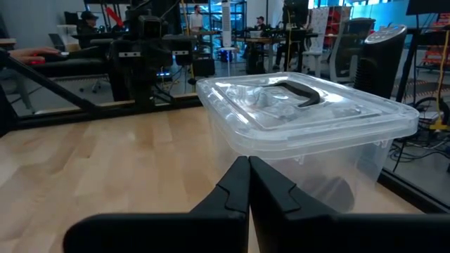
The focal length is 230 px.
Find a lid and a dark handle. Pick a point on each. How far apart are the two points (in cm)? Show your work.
Lid: pixel (291, 113), depth ≈ 23.3 cm
Dark handle: pixel (300, 90), depth ≈ 29.7 cm
Difference across the image ≈ 4.5 cm
Depth difference = 29.7 − 23.3 = 6.4 cm
Distance = √(difference across the image² + depth difference²) = √(4.5² + 6.4²) = 7.8 cm
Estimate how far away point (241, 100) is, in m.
0.277
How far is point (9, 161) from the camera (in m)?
0.469
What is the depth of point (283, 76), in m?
0.398
